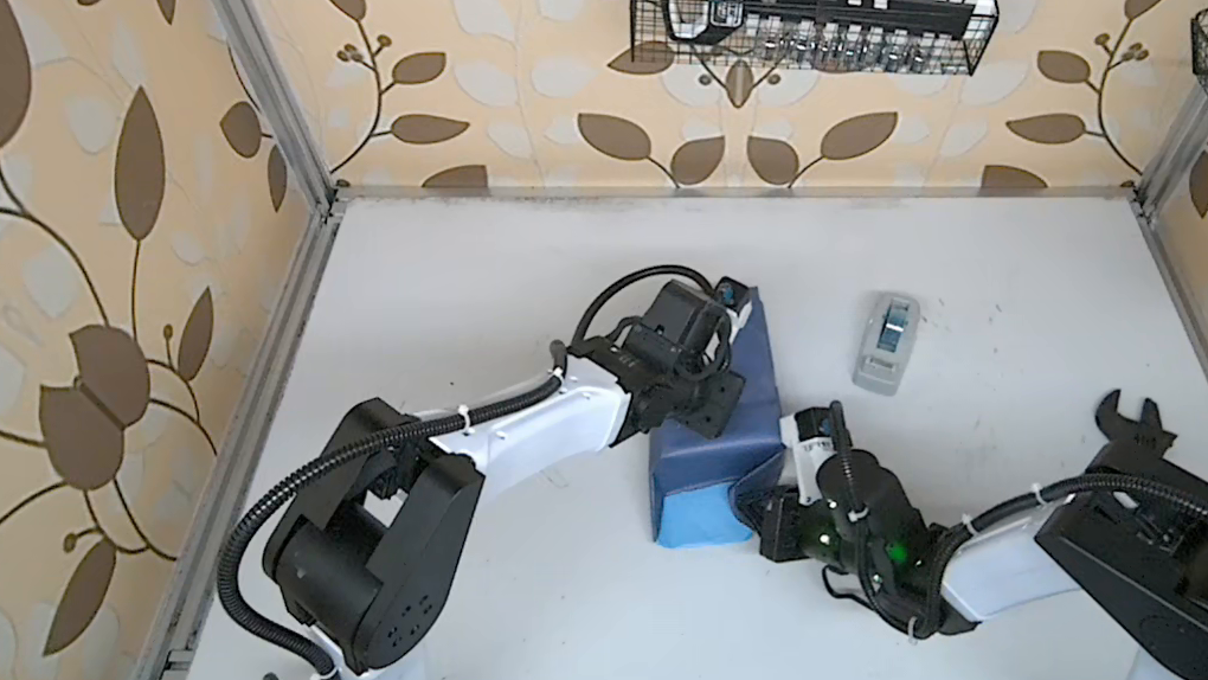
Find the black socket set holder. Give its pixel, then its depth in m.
(823, 7), 0.846 m
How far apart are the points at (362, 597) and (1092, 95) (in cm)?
105.4
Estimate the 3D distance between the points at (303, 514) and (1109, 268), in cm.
103.6
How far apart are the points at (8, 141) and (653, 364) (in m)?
0.56
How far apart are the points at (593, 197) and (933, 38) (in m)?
0.53
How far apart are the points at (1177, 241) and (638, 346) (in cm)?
88.7
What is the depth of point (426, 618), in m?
0.51
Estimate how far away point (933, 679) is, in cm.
83.2
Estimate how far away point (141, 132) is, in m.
0.89
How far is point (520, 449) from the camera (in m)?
0.56
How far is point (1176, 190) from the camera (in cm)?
121.5
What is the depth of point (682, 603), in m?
0.92
